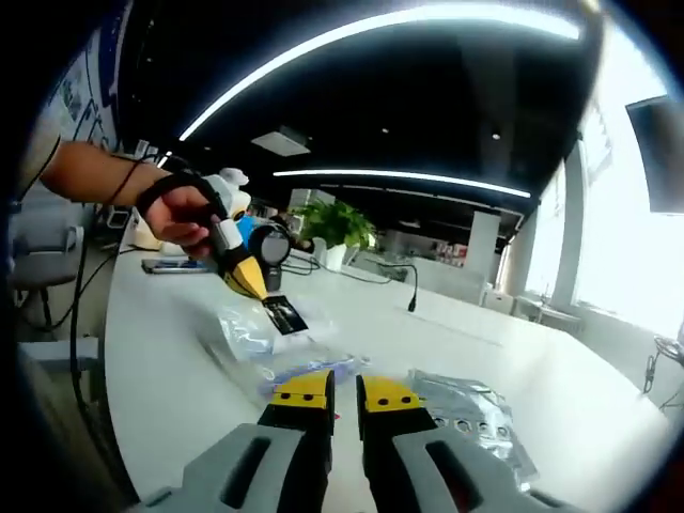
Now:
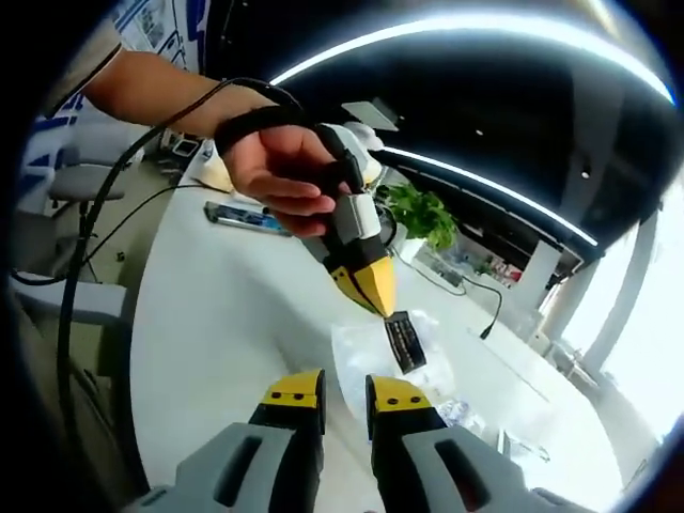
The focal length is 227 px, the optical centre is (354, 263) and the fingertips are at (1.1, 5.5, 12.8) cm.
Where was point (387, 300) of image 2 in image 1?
[257, 286]
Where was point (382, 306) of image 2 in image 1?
[255, 292]
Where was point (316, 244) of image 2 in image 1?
[211, 262]
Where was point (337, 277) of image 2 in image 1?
[227, 281]
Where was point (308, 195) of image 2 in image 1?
[192, 230]
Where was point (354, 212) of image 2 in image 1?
[220, 232]
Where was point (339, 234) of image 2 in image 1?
[218, 251]
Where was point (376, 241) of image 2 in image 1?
[241, 248]
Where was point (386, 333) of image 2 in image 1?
[265, 312]
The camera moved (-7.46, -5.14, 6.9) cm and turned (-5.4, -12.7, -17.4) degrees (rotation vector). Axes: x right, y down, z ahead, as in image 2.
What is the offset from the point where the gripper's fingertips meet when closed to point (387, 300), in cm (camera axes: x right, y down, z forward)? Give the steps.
Same point in image 1: (257, 286)
Lens distortion: too large to triangulate
Depth ≈ 17.2 cm
Right of the camera = (x - centre x) * depth / focal length = (387 - 354) * 17.2 / 227 = 2.5 cm
Down from the camera = (y - centre y) * depth / focal length = (300 - 263) * 17.2 / 227 = 2.8 cm
Offset = (right, down, depth) - fingertips = (2.5, 2.8, 17.2) - (1.1, 5.5, 12.8) = (1.4, -2.7, 4.4) cm
Is that point where the fingertips would close? no
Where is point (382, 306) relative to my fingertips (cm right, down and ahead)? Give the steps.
Same point in image 1: (255, 292)
Lens distortion: too large to triangulate
Depth ≈ 17.1 cm
Right of the camera = (x - centre x) * depth / focal length = (382 - 354) * 17.1 / 227 = 2.1 cm
Down from the camera = (y - centre y) * depth / focal length = (306 - 263) * 17.1 / 227 = 3.2 cm
Offset = (right, down, depth) - fingertips = (2.1, 3.2, 17.1) - (1.1, 5.5, 12.8) = (1.0, -2.3, 4.3) cm
Is that point where the fingertips would close? no
